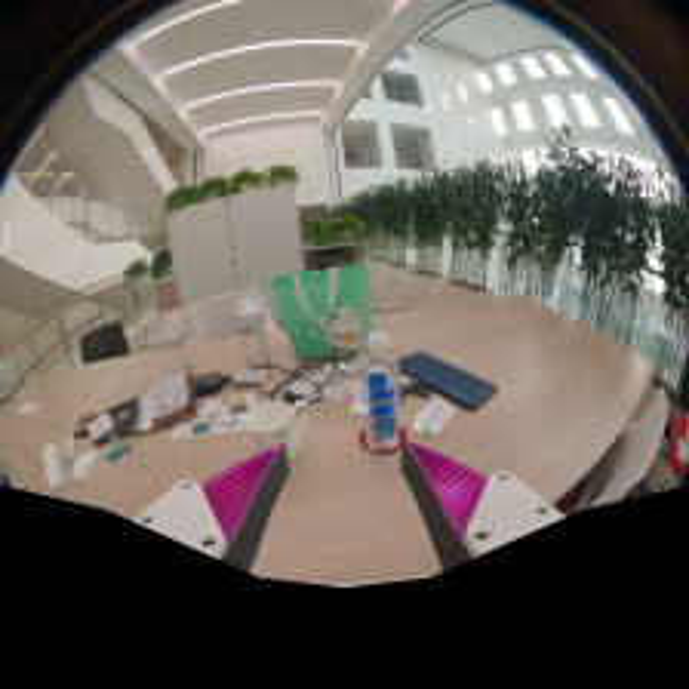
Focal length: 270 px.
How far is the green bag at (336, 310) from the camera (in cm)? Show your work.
Physical size ≈ 25.5 cm
Endpoints: (283, 318), (368, 306)
Size in pixels = √((368 - 283)² + (318 - 306)²) = 86 px
Distance from the camera = focal length × physical size / size in pixels = 270 × 25.5 / 86 = 80.1 cm
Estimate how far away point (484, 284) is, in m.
2.816
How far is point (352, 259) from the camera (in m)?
3.385
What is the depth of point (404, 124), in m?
5.210
